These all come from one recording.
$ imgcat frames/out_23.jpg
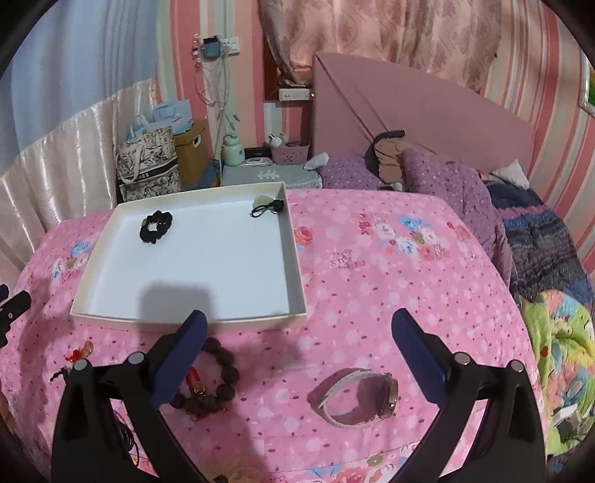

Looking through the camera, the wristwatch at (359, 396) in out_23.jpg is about 192 mm away.
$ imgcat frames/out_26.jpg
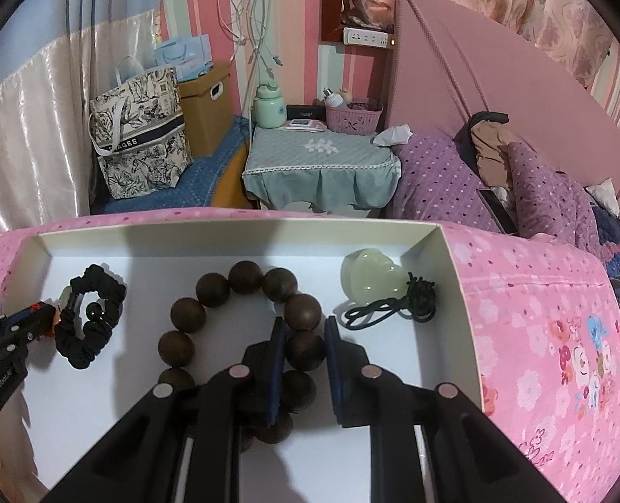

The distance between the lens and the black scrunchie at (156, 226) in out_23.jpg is 328 mm.
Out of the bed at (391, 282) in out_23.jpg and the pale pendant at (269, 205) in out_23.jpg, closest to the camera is the bed.
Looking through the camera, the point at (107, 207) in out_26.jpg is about 564 mm away.
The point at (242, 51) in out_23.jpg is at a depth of 756 mm.
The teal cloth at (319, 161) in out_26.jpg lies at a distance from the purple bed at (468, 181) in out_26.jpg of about 443 mm.
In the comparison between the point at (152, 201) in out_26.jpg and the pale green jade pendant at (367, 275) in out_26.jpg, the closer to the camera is the pale green jade pendant at (367, 275) in out_26.jpg.
